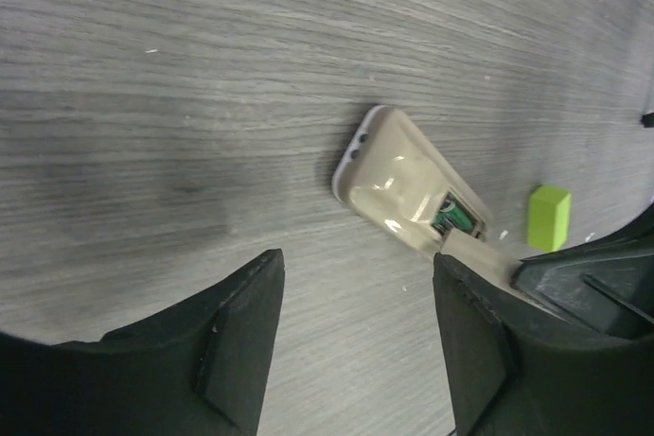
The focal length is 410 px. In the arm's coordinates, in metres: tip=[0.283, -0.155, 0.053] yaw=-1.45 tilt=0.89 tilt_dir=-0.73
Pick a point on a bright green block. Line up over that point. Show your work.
Bright green block: at (549, 201)
Spot straight below the gripper: (291, 229)
Gap right in the picture ≈ 0.229 m
Gap up in the picture ≈ -0.035 m (as if seen from straight overhead; perspective puts the point's pixel above the landing spot)
Picture right, in the arm's axes = (cos(yaw), sin(yaw)) = (cos(-1.45), sin(-1.45)) = (0.121, -0.993)
Picture up, in the arm's axes = (-sin(yaw), cos(yaw)) = (0.993, 0.121)
Move = gap right × picture right + gap up × picture up = 0.229 × (0.121, -0.993) + (-0.035) × (0.993, 0.121) = (-0.007, -0.232) m
Target = tip + move = (0.283, -0.155) + (-0.007, -0.232) = (0.276, -0.387) m
Distance to move = √((-0.007)² + (-0.232)²) = 0.232 m
Lined up before the move (within 0.02 m)? 0.232 ≥ 0.02, so no
